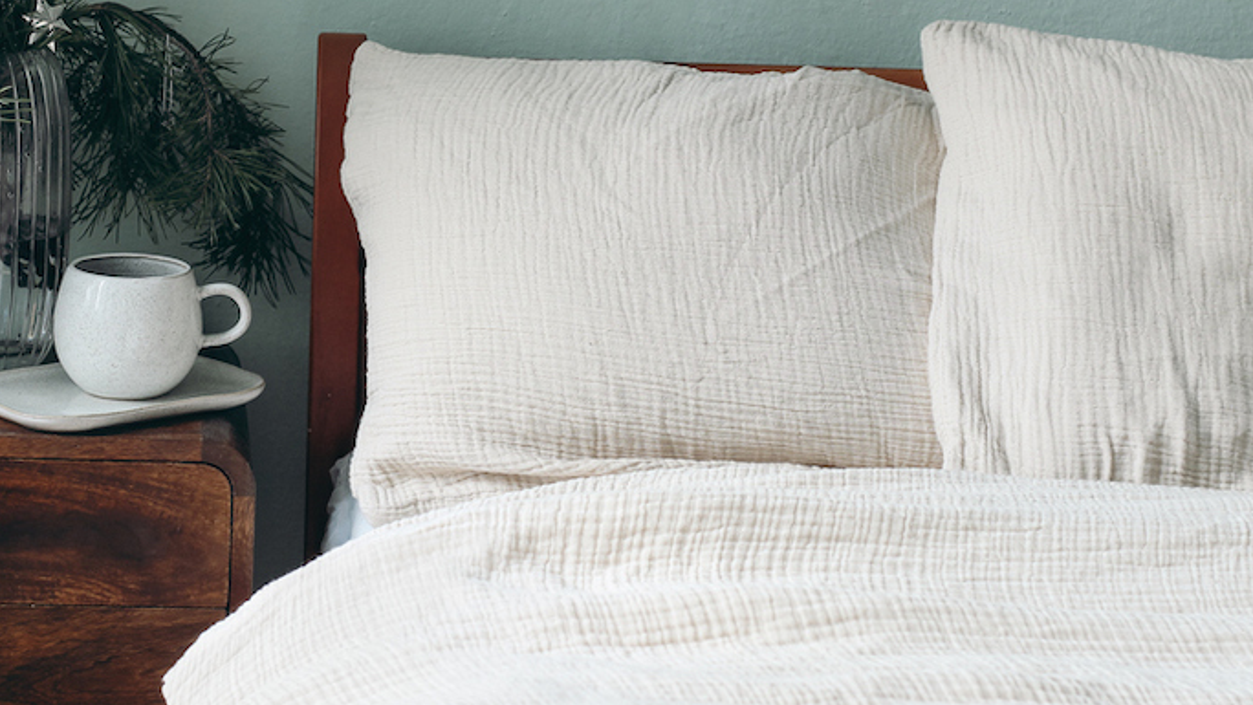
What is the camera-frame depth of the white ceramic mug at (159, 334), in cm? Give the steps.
Edges: (54, 323), (250, 323)
Physical span across the view ~ 17.5 cm
Span in pixels = 250 - 54 = 196 px
Focal length ~ 1540 px
Depth = focal length * physical span / span in pixels = 1540 * 17.5 / 196 = 137.5 cm
